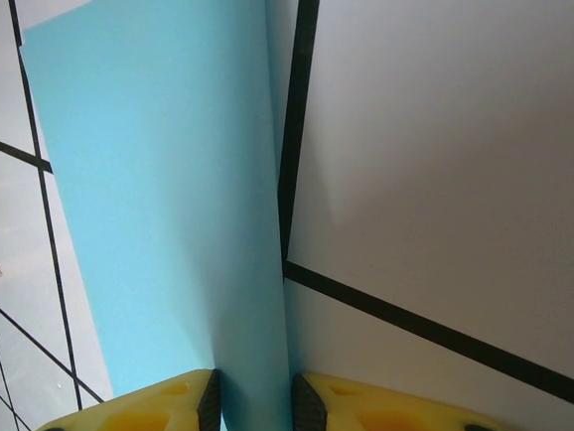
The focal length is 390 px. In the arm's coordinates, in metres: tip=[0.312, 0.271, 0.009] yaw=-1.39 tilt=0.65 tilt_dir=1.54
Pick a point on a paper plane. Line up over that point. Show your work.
Paper plane: pixel (168, 200)
Going straight down, the gripper lands at: (264, 387)
Gap right in the picture: about -0.029 m
Gap up in the picture: about 0.042 m
Picture right, in the arm's axes = (cos(yaw), sin(yaw)) = (cos(-1.39), sin(-1.39)) = (0.180, -0.984)
Picture up, in the arm's axes = (-sin(yaw), cos(yaw)) = (0.984, 0.180)
Move = gap right * picture right + gap up * picture up = -0.029 * (0.180, -0.984) + 0.042 * (0.984, 0.180) = (0.036, 0.036) m
Target = tip + move = (0.312, 0.271) + (0.036, 0.036) = (0.348, 0.307) m
Length of the move = sqrt(0.036^2 + 0.036^2) = 0.051 m
Lined up to begin with (within 0.02 m)? 0.051 >= 0.02, so no
